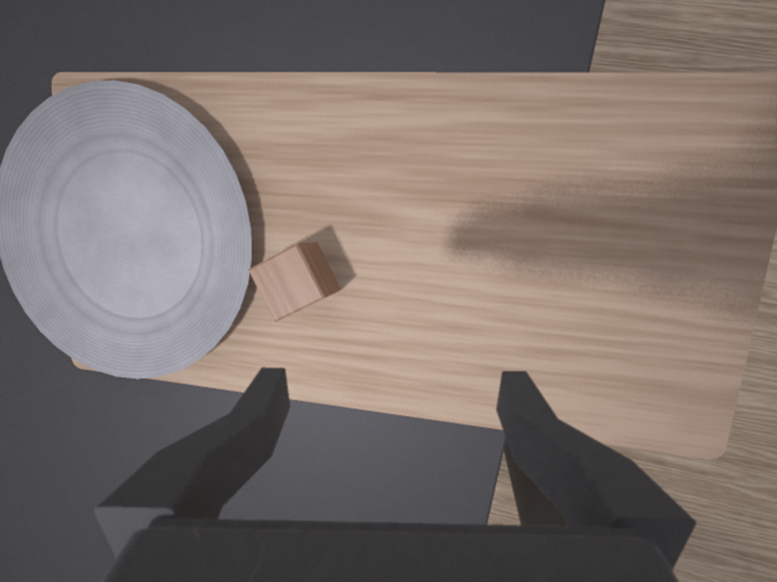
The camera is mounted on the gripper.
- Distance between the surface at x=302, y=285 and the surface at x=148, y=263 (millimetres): 144
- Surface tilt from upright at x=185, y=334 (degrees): 80
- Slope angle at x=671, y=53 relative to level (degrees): 0
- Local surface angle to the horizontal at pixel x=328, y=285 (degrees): 90
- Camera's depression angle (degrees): 77
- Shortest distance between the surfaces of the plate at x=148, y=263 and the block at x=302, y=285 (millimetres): 11
